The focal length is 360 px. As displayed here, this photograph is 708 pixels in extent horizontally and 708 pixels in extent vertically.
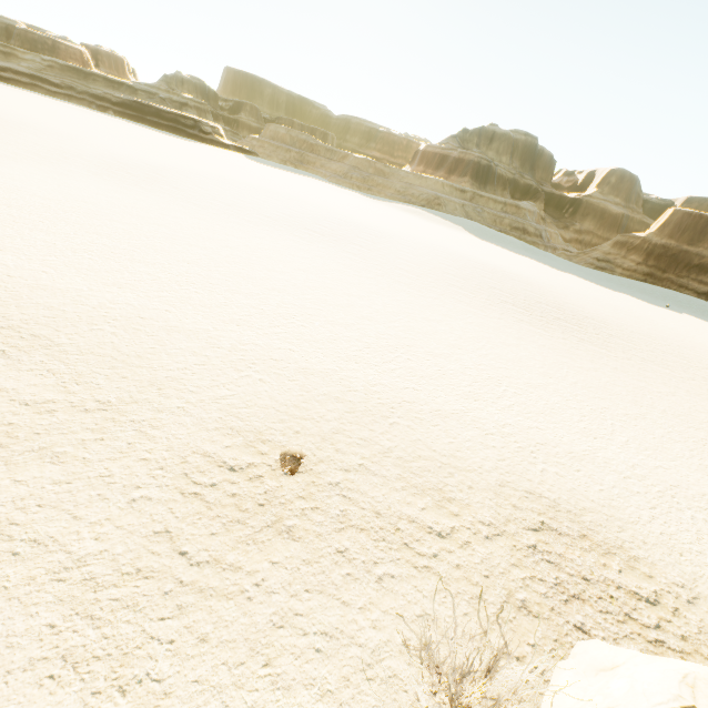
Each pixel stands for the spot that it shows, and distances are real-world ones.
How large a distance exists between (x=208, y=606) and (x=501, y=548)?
468cm

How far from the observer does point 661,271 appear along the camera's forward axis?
68.3 meters

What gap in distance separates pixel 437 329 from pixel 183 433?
37.2 ft

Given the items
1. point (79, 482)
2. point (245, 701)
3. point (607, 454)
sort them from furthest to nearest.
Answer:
point (607, 454), point (79, 482), point (245, 701)

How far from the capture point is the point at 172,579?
436 cm

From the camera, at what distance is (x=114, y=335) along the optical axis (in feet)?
27.7

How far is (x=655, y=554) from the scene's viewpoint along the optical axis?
23.0 ft

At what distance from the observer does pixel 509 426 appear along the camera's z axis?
9.77 metres

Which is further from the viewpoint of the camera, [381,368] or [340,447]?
[381,368]

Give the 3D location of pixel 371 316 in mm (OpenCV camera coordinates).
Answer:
(692, -1501, 14312)

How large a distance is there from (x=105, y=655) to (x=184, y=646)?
0.74m

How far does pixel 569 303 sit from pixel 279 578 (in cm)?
3323

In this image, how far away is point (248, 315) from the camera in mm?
11320

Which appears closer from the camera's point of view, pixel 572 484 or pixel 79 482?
pixel 79 482

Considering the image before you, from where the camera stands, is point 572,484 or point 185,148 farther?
point 185,148

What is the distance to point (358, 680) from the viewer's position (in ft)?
13.1

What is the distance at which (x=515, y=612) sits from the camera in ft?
17.0

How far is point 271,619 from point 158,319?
8035mm

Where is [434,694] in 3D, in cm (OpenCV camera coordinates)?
(92, 389, 406)

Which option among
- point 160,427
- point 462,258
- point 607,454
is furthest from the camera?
point 462,258

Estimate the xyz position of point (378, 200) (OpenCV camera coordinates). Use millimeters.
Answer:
(5278, -32556, 75182)

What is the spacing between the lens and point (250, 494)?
570 cm

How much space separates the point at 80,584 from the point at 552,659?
6007 mm
